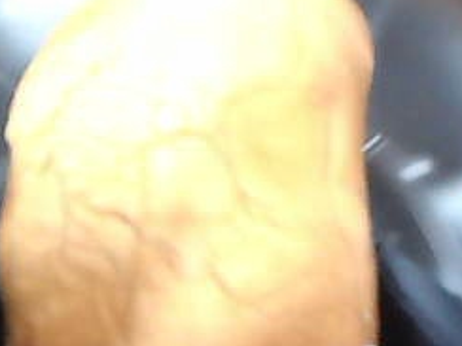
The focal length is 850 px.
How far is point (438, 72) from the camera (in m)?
0.128
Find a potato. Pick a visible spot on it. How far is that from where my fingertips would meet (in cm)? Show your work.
Where the fingertips would meet: pixel (198, 277), depth ≈ 12.3 cm
Potato: pixel (186, 248), depth ≈ 8.9 cm
Forward = object depth - fingertip depth = 8.9 - 12.3 = -3.4 cm
Right of the fingertips ≈ -0.2 cm
Down from the fingertips ≈ -1.1 cm
Total distance = √(forward² + right² + down²) = √((-3.4)² + (-0.2)² + (-1.1)²) = 3.6 cm
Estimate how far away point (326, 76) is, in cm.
10.3
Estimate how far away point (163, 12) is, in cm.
10.1
